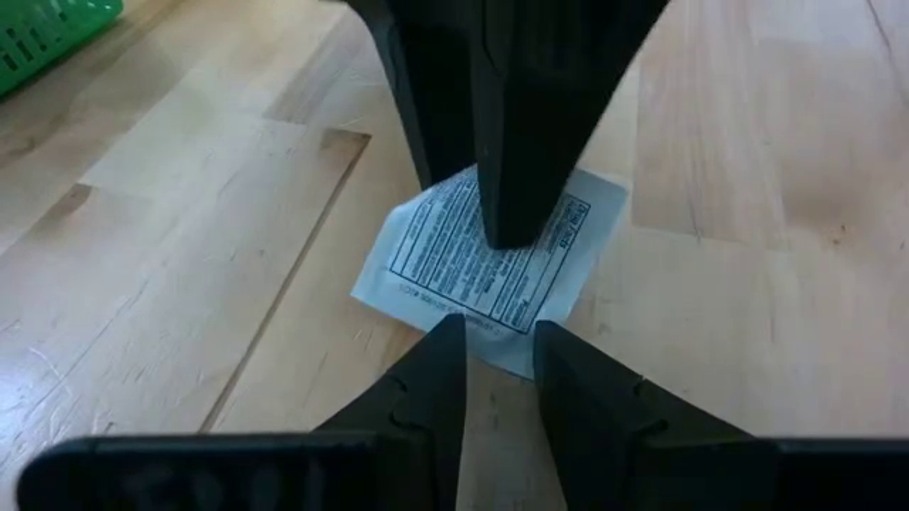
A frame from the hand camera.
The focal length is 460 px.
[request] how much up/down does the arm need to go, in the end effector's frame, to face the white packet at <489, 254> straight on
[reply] Up 0.8 inches.
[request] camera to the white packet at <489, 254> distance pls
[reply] Around 4.2 inches.
